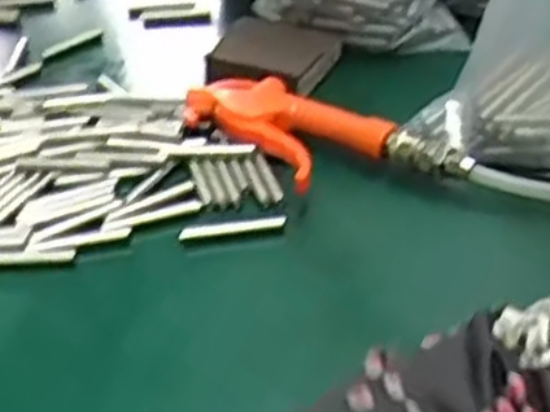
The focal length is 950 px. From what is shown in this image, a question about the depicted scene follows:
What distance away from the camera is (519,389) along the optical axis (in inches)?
9.66

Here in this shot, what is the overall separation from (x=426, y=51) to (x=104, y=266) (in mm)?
324

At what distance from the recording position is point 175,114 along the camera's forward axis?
2.049 feet

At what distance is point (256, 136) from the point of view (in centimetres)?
58.2

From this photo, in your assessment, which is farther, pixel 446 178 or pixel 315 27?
pixel 315 27

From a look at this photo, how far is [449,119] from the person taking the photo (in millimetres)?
596

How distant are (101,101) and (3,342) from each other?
222 millimetres

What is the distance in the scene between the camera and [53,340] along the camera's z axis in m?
0.47

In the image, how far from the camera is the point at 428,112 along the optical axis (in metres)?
0.60

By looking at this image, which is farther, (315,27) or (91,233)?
(315,27)

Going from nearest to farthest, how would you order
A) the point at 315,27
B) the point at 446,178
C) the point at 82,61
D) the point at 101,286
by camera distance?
the point at 101,286
the point at 446,178
the point at 315,27
the point at 82,61

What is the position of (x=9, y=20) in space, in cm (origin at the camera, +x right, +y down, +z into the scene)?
(-22.1, -15.4, 79.0)

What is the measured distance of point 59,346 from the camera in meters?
0.46

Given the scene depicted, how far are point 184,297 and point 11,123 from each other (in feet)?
0.69

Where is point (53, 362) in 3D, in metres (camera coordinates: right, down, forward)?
(-0.108, 0.076, 0.458)

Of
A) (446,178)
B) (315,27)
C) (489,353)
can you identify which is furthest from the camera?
(315,27)

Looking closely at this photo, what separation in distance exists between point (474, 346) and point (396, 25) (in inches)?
18.26

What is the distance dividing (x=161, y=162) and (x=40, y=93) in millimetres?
140

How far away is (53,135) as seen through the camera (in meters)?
0.61

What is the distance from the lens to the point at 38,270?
0.51 meters

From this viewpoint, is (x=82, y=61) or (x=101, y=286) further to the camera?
(x=82, y=61)

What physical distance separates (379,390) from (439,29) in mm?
497

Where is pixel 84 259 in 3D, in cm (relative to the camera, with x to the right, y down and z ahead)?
(-10.5, 3.0, 51.9)
